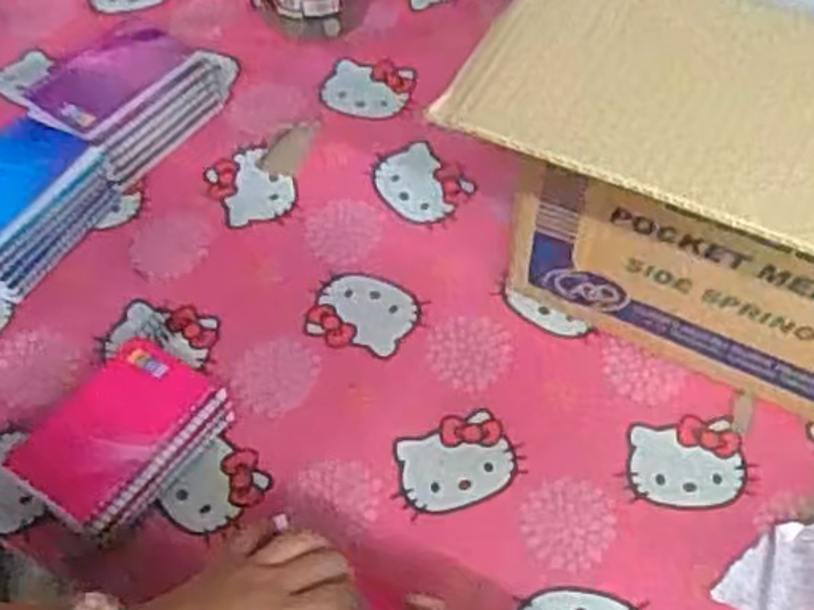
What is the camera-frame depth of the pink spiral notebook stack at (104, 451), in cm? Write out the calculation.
Edge pixels: (189, 365), (49, 511)
Physical span parallel to the image plane: about 14.0 cm
Apparent span = sqrt((189 - 49)^2 + (511 - 365)^2) = 202 px
Focal length: about 1010 px
Depth = focal length * physical span / apparent span = 1010 * 14.0 / 202 = 70.0 cm
